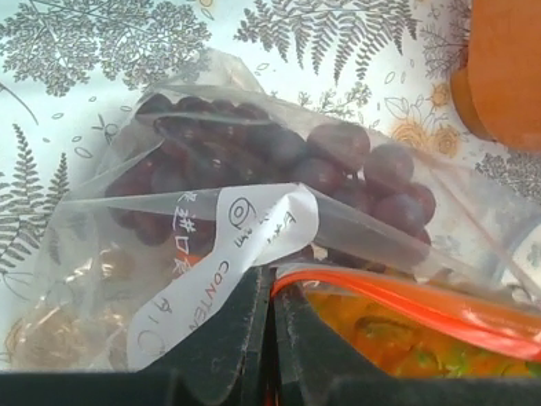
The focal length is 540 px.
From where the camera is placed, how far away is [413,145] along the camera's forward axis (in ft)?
1.392

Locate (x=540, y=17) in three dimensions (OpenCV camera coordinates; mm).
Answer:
(180, -124, 359)

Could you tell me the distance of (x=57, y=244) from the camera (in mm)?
291

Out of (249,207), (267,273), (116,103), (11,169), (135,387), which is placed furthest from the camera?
(116,103)

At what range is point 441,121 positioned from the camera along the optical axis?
0.439 meters

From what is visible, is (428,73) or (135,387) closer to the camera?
(135,387)

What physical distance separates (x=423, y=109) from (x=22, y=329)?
1.063 feet

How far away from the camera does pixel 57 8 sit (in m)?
0.293

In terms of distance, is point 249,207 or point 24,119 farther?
point 24,119

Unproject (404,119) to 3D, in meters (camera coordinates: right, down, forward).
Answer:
(0.104, -0.065, 0.419)

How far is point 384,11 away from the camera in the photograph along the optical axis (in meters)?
0.405

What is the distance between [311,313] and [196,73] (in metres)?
0.253

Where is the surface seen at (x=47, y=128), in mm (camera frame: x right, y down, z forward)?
(-121, -40, 294)

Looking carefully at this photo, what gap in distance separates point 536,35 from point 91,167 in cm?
30.0

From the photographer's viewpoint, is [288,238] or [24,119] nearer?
[288,238]

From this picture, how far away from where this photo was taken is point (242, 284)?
0.129m

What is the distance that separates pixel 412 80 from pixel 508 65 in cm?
7.0

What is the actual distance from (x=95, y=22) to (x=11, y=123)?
72mm

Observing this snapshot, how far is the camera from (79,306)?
0.928 feet

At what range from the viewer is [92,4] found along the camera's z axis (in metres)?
0.302

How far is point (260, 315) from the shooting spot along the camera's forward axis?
10.7 centimetres

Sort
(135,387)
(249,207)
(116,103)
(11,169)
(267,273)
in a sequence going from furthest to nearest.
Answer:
(116,103)
(11,169)
(249,207)
(267,273)
(135,387)

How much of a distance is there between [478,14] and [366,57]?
0.314 feet
